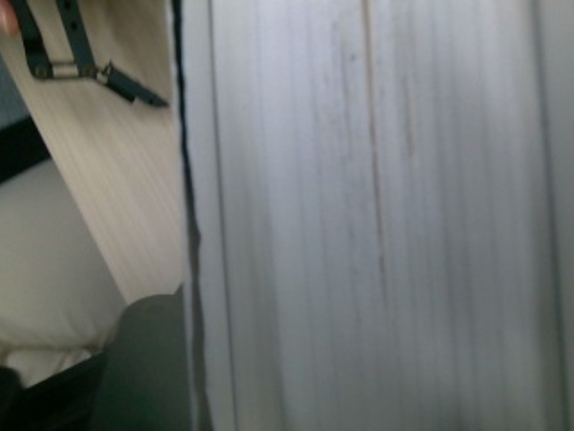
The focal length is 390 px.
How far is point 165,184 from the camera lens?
26.9 cm

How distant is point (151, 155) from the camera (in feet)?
0.891

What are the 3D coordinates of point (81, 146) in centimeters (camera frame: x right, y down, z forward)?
(-14.1, -4.8, 28.1)

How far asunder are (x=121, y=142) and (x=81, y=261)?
0.147 m

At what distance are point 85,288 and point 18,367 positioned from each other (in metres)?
0.083

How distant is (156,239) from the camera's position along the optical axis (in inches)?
10.54

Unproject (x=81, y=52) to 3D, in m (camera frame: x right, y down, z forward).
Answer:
(-0.115, -0.092, 0.229)

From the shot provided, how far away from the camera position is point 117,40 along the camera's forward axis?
0.279m

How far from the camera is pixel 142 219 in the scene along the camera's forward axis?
270 millimetres

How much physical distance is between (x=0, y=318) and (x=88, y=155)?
183mm

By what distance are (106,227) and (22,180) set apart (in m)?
0.161

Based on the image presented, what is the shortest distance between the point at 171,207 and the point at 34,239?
174 mm

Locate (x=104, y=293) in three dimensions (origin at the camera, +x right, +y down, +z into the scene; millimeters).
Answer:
(-169, 73, 379)

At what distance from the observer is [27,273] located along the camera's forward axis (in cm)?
35.7

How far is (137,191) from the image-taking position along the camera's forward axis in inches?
10.71

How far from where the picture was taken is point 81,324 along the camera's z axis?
14.97 inches

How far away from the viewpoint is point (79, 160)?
281 mm
